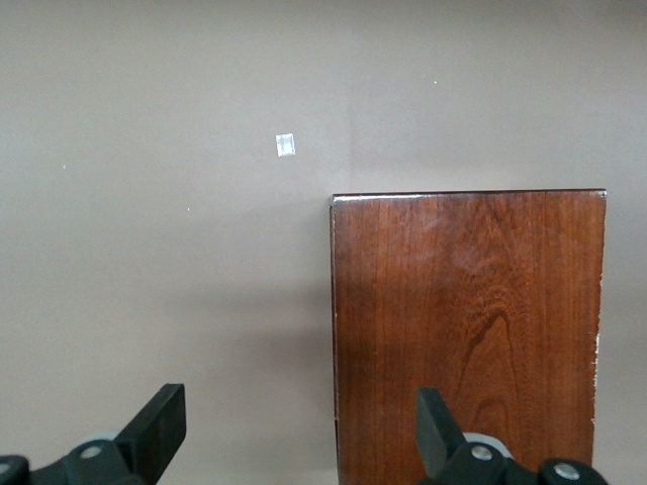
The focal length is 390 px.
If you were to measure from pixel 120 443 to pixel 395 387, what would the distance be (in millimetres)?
303

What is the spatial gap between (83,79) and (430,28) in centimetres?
49.1

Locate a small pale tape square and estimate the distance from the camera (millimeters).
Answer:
(286, 146), 559 millimeters

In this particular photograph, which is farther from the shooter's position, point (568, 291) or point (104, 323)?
point (104, 323)

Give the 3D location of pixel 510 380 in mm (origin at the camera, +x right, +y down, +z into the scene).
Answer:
(180, 131, 382)

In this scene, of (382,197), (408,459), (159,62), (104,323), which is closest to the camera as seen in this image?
(382,197)

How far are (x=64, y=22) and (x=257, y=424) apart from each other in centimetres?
63.9

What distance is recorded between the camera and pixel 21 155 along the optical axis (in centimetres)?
55.2

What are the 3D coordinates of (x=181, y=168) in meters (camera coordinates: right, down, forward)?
(-0.208, -0.113, 0.559)

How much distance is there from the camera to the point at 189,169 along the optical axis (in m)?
0.559

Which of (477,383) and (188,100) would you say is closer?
(477,383)

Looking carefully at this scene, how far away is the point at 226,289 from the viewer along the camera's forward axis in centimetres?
57.9

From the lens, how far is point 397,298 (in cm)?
36.8

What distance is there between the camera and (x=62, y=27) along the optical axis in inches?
21.06

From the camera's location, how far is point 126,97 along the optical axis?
0.547 meters

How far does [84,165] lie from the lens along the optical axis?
1.822ft

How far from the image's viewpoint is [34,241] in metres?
0.566

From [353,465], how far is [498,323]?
0.655 ft
